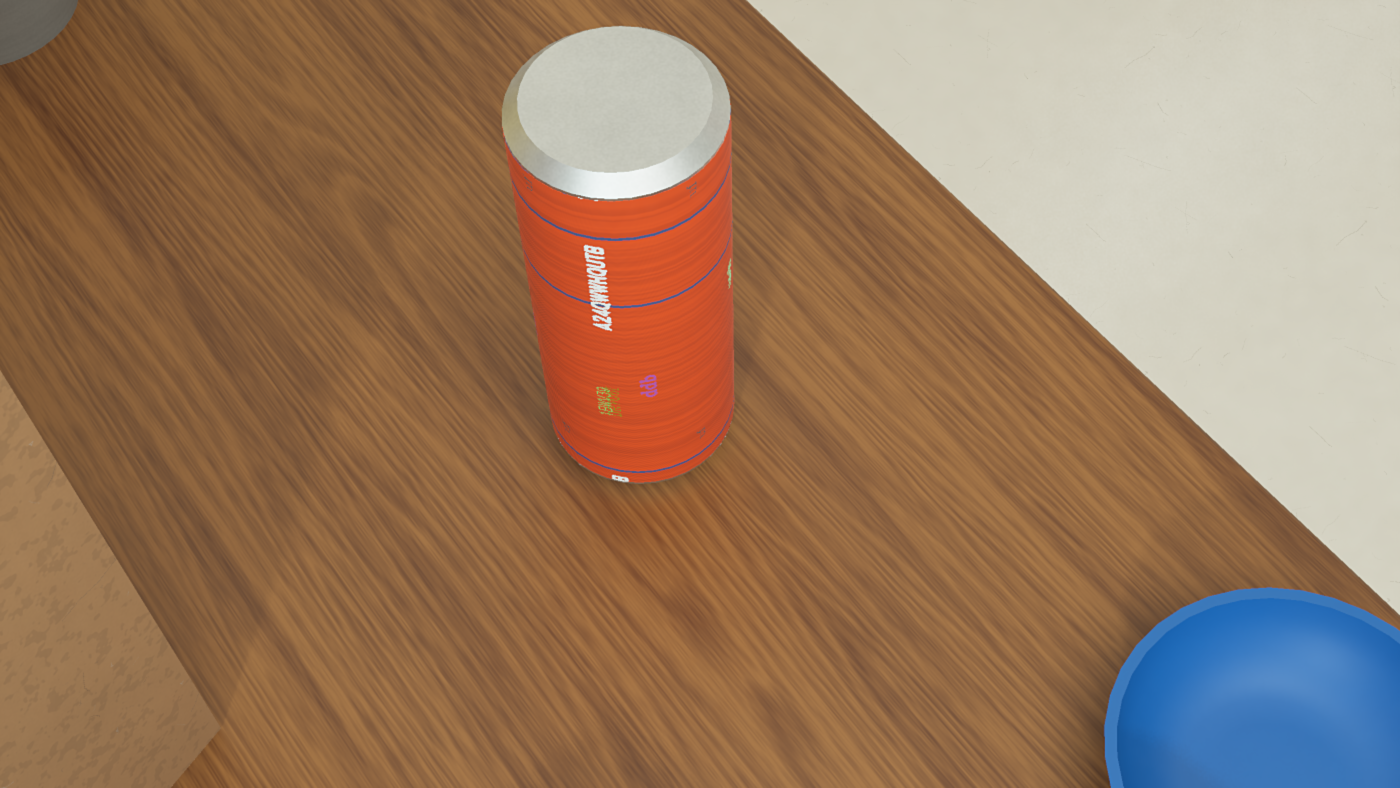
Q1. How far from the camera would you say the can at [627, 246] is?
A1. 42.0 cm.

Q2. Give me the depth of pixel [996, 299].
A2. 54.8 cm.

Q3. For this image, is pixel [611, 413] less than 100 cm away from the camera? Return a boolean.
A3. True

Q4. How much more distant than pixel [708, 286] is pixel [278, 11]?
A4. 17.2 cm.

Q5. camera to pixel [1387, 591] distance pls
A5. 147.9 cm.

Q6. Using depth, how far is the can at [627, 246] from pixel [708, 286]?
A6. 3.5 cm.

